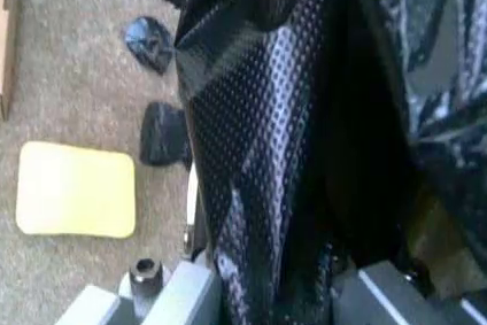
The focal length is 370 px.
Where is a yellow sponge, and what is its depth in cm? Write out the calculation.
Location: (76, 191)
Edges: (18, 187), (134, 191)
Size in pixels = sqrt((134 - 18)^2 + (191 - 187)^2) = 116 px
Physical size: about 11.1 cm
Distance = focal length * physical size / size in pixels = 370 * 11.1 / 116 = 35.4 cm
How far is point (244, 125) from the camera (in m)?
0.09
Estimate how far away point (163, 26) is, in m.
0.49
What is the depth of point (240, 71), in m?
0.09
